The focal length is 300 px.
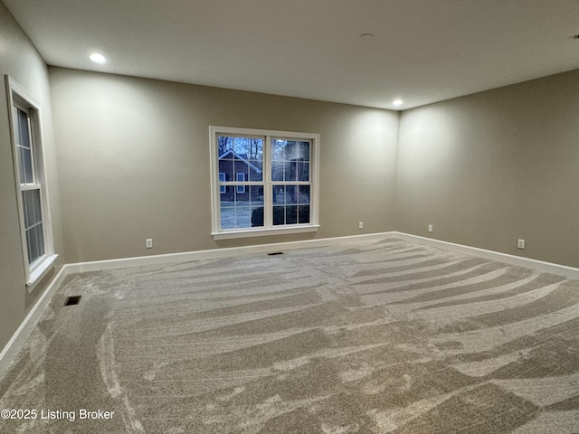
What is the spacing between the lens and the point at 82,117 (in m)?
3.72

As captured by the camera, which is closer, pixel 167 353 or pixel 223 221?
pixel 167 353

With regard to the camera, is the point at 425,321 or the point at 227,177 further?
the point at 227,177

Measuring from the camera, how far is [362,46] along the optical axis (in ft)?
9.76

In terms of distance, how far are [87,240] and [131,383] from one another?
9.01 ft

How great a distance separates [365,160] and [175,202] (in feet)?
11.4

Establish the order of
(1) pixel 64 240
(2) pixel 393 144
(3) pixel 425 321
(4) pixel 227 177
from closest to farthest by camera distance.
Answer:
1. (3) pixel 425 321
2. (1) pixel 64 240
3. (4) pixel 227 177
4. (2) pixel 393 144

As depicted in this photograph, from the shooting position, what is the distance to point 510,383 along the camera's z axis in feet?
5.94

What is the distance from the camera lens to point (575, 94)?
11.7ft

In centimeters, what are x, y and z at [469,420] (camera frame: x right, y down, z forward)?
(92, 104, 154)

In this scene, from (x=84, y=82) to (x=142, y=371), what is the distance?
11.6ft

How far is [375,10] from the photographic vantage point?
2.34m

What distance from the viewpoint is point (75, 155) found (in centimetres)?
374

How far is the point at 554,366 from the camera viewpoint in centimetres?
197

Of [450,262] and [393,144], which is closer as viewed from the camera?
[450,262]

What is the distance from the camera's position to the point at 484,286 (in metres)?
3.43

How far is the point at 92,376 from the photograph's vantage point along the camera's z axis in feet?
6.15

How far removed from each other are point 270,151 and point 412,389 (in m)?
3.89

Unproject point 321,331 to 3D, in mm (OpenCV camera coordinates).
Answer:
(258, 921, 2418)

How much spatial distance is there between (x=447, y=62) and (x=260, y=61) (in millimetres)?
2108

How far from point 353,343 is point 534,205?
3456mm

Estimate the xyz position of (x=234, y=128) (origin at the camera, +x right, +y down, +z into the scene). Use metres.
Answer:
(-0.83, -1.33, 4.53)

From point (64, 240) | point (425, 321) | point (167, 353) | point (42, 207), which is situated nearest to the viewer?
point (167, 353)
